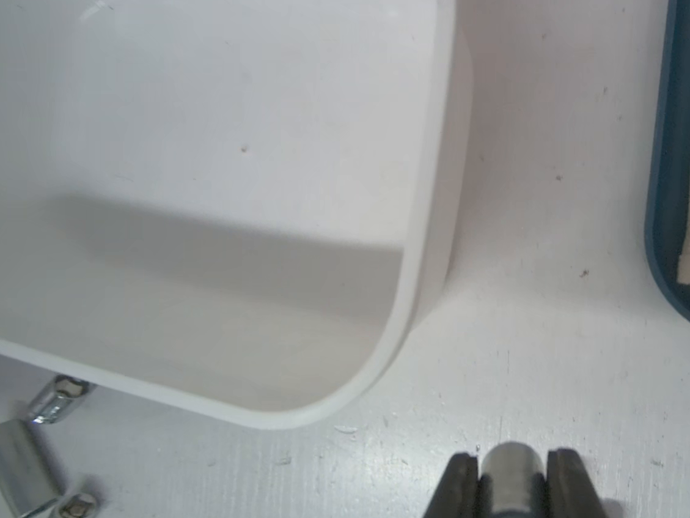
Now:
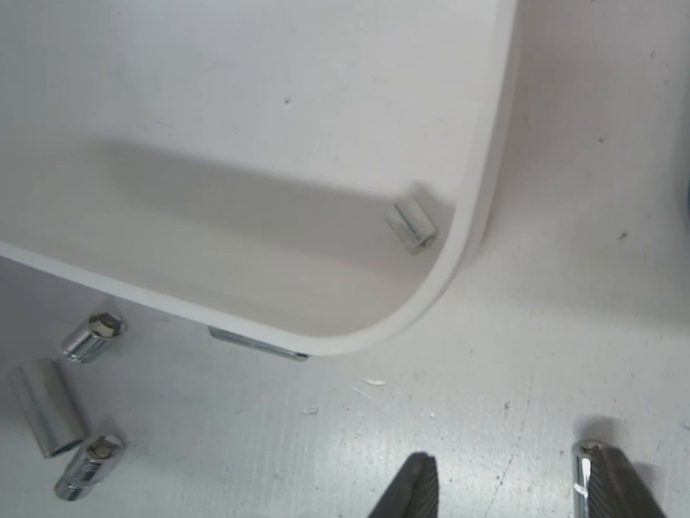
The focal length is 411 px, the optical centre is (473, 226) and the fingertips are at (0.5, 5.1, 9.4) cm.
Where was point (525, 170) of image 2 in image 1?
[484, 206]
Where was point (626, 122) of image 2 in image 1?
[581, 158]
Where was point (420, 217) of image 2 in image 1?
[380, 263]
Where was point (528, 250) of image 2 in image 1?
[491, 290]
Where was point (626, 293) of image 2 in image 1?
[590, 333]
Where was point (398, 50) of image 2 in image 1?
[349, 92]
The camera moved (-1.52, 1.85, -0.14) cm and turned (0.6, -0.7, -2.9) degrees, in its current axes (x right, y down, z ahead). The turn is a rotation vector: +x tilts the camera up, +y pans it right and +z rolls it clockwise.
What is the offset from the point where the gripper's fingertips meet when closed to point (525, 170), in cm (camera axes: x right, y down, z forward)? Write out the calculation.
Match in image 1: (484, 206)
Lens distortion: small
Corrected for the turn = (484, 206) rotated by (-0.6, 0.7, 2.9) degrees = (490, 211)
Disparity in y = 211 − 170 = 41 px
Pixels from centre = 211 − 226 = -15 px
Depth = (focal length × move down − pixels from centre × move ahead) / disparity = (411 × 1.85 − (-15) × (-0.14)) / 41 = (760.35 − 2.1) / 41 = 758.25 / 41 = 18.5 cm
Right of the camera ≈ 2.3 cm
Down from the camera ≈ -2.3 cm
Offset = (right, down, depth) − fingertips = (2.3, -2.3, 18.5) − (0.5, 5.1, 9.4) = (1.8, -7.4, 9.1) cm
Between the fingers? no
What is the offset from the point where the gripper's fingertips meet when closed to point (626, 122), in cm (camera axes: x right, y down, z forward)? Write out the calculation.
Match in image 1: (581, 158)
Lens distortion: small
Corrected for the turn = (581, 158) rotated by (-0.6, 0.7, 2.9) degrees = (589, 168)
Disparity in y = 168 − 122 = 46 px
Pixels from centre = 168 − 226 = -58 px
Depth = (focal length × move down − pixels from centre × move ahead) / disparity = (411 × 1.85 − (-58) × (-0.14)) / 46 = (760.35 − 8.12) / 46 = 752.23 / 46 = 16.4 cm
Right of the camera ≈ 6.0 cm
Down from the camera ≈ -3.8 cm
Offset = (right, down, depth) − fingertips = (6.0, -3.8, 16.4) − (0.5, 5.1, 9.4) = (5.5, -8.9, 7.0) cm
Between the fingers? no
